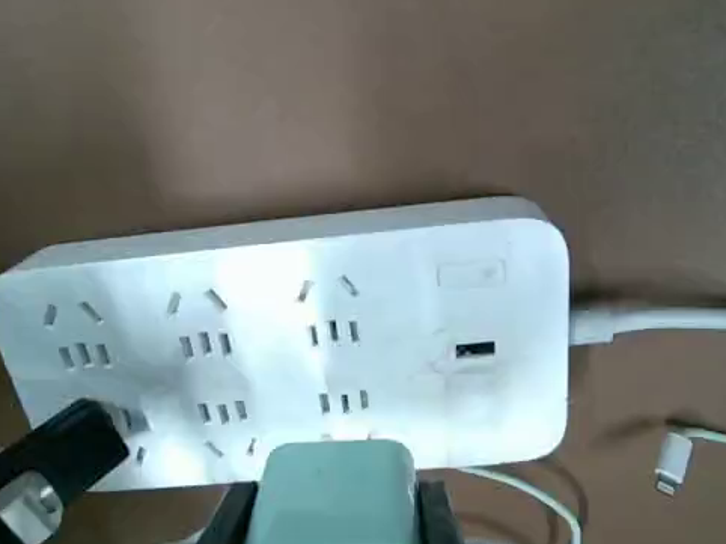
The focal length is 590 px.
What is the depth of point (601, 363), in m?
0.218
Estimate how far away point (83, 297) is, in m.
0.180
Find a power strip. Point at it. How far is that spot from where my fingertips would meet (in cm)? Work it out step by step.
Where the fingertips would meet: at (342, 505), depth: about 15.6 cm
Power strip: at (297, 336), depth: about 18.3 cm
Forward = object depth - fingertip depth = 18.3 - 15.6 = 2.7 cm
Right of the fingertips: about -1.5 cm
Down from the fingertips: about -4.3 cm
Straight-line distance = sqrt(forward^2 + right^2 + down^2) = sqrt(2.7^2 + (-1.5)^2 + (-4.3)^2) = 5.3 cm
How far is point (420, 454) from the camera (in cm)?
20.0
